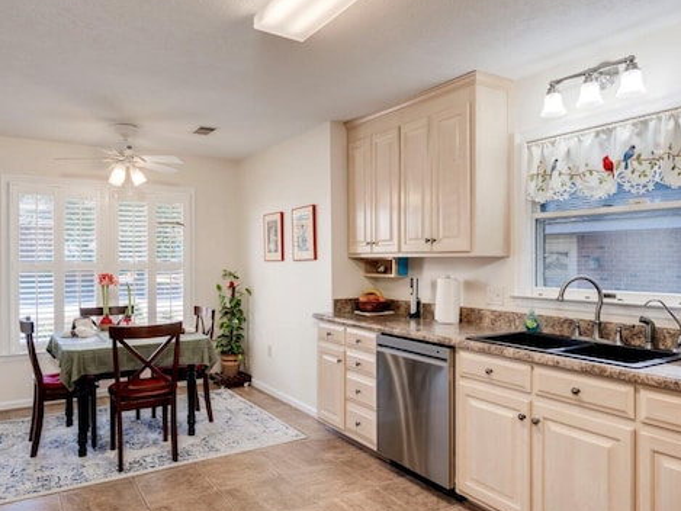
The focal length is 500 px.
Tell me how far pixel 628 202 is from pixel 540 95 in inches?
34.0

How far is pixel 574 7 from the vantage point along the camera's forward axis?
2.45m

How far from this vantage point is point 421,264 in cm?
401

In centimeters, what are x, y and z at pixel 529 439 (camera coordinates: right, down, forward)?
(91, 89, 253)

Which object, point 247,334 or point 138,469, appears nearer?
point 138,469

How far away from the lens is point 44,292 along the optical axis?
4591 millimetres

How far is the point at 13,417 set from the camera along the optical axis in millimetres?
4200

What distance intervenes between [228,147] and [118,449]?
311 cm

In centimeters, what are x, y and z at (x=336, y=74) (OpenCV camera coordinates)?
(-4, -114, 316)

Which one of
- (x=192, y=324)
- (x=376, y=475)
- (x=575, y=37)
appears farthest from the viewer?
(x=192, y=324)

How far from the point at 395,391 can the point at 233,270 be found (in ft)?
10.2

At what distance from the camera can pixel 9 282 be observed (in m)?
4.43

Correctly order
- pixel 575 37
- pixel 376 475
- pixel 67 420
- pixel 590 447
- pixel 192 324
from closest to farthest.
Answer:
pixel 590 447 → pixel 575 37 → pixel 376 475 → pixel 67 420 → pixel 192 324

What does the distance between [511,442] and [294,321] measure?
8.36 ft

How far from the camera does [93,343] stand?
3.49m

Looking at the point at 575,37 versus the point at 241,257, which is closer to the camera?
the point at 575,37

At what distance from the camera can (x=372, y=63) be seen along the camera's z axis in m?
2.99

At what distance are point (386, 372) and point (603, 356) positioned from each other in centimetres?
124

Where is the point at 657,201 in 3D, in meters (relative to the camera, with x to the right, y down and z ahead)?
(1.62, -0.28, 2.77)

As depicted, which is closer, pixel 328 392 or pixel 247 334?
pixel 328 392

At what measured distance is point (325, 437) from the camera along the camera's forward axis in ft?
12.9

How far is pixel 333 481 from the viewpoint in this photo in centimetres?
317

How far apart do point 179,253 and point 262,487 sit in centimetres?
311
